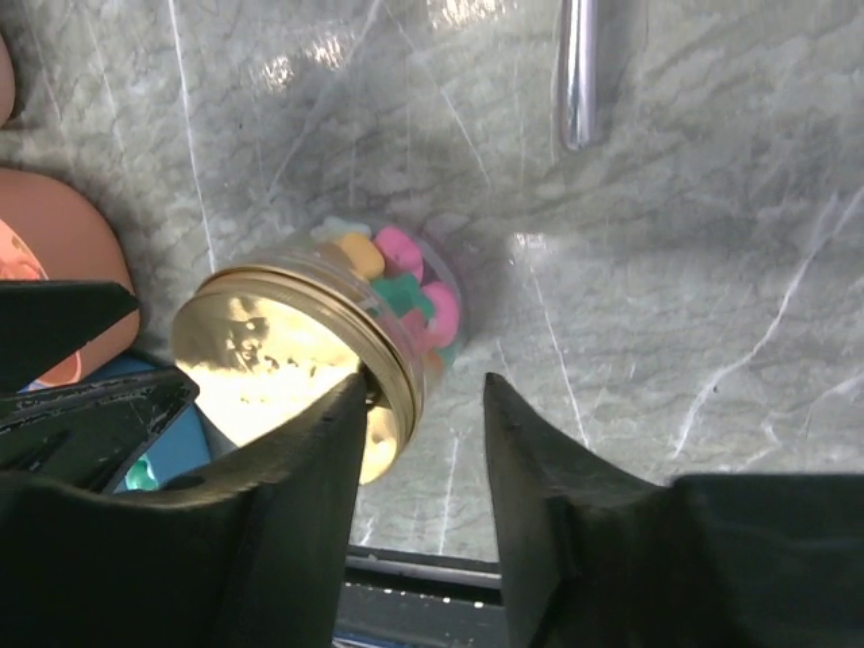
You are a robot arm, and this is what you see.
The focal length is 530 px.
Would the gripper have to move left or right to meet the jar at 348,297?
left
What direction, left or right, puts the gripper in line with the gold lid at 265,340?
left
